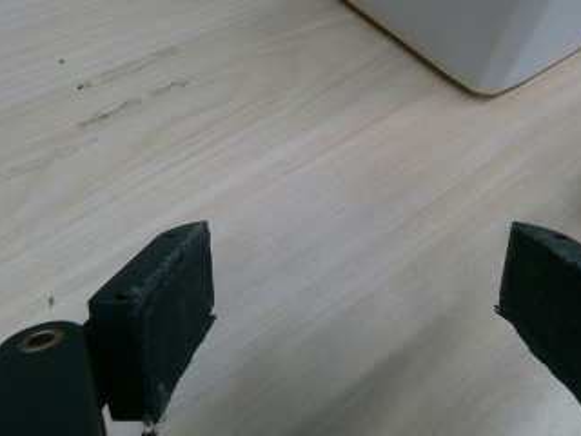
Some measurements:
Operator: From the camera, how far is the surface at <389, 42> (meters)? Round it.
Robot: 0.20
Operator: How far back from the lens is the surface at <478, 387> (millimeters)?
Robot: 118
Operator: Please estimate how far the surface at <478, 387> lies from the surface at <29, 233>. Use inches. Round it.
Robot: 7
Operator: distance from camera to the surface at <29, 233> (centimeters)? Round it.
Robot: 15
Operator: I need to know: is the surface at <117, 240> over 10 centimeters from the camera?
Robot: Yes.
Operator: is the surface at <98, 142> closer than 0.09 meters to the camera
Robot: No.
